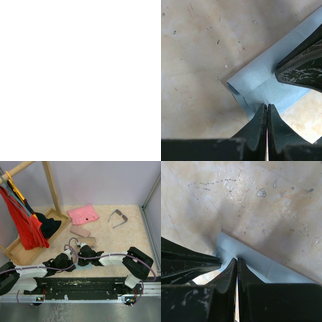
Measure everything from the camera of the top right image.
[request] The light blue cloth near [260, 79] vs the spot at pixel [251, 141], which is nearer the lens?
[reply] the spot at pixel [251, 141]
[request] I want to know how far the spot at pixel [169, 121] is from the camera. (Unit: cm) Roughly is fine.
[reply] approximately 13 centimeters
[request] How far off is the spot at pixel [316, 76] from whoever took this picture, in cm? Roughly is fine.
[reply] approximately 11 centimeters
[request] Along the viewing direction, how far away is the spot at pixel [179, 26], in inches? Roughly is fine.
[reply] approximately 5 inches
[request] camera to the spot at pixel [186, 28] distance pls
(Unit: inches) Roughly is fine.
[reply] approximately 5 inches
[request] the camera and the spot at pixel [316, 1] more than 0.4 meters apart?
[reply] no
